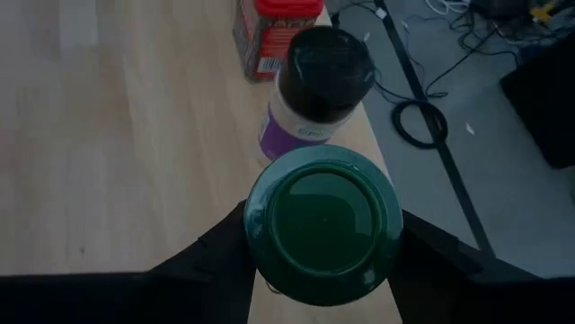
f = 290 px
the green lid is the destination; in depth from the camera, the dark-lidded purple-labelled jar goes closer
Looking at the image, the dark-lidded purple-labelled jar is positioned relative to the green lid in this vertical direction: up.
